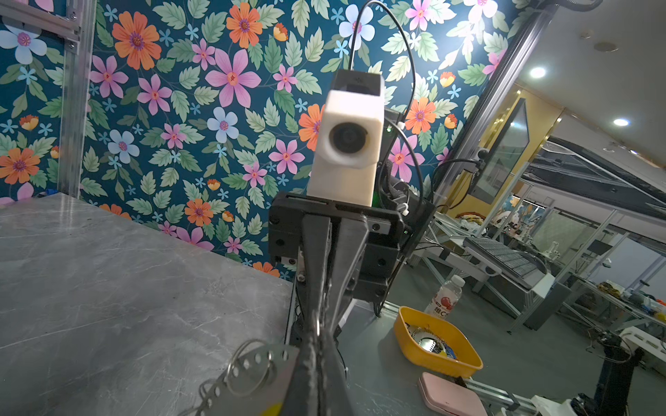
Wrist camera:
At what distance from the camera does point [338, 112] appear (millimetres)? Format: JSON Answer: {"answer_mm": 121}
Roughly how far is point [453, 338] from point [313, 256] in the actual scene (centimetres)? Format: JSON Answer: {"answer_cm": 83.8}
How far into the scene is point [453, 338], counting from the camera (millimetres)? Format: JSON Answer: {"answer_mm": 754}
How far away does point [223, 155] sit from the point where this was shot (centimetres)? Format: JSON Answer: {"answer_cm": 68.4}
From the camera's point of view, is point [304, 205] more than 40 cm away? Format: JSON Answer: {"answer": false}
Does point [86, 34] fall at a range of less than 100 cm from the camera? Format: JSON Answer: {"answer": true}
